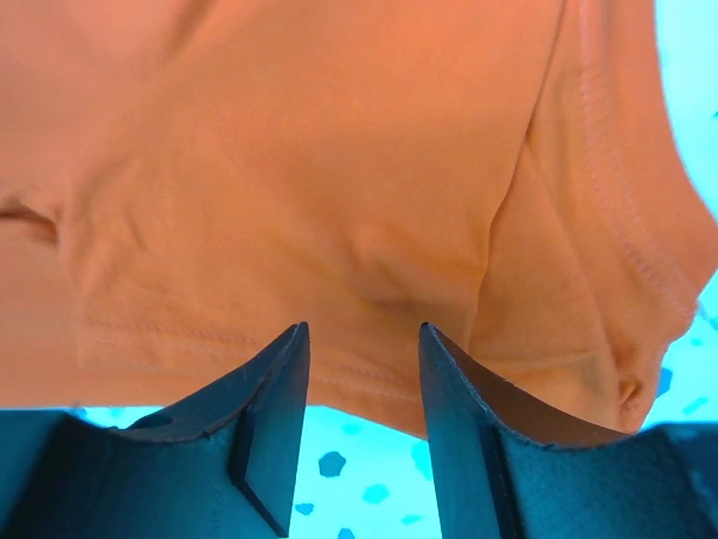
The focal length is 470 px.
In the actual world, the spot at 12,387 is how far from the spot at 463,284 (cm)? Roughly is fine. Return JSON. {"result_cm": 21}
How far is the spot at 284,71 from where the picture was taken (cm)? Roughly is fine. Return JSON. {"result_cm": 17}
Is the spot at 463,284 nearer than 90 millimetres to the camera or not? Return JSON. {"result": false}
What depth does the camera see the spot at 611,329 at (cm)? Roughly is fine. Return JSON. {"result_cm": 16}
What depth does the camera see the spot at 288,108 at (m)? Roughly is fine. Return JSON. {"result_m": 0.17}
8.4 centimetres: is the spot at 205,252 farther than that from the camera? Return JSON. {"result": true}
